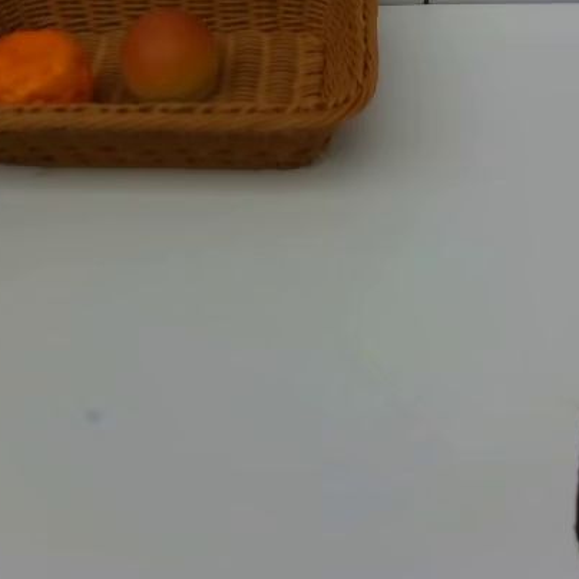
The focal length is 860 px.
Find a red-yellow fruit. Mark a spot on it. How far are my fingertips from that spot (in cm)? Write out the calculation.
Where the fingertips would meet: pixel (261, 463), depth ≈ 12.0 cm
Red-yellow fruit: pixel (171, 55), depth ≈ 55.4 cm
Ahead = object depth - fingertip depth = 55.4 - 12.0 = 43.4 cm
Right of the fingertips ≈ -4.1 cm
Down from the fingertips ≈ -15.0 cm
Total distance = sqrt(ahead^2 + right^2 + down^2) = sqrt(43.4^2 + (-4.1)^2 + (-15.0)^2) = 46.1 cm
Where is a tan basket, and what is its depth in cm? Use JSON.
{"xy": [290, 6], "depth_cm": 62.8}
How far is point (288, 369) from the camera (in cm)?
44.7
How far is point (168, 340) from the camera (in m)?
0.467
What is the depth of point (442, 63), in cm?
61.3
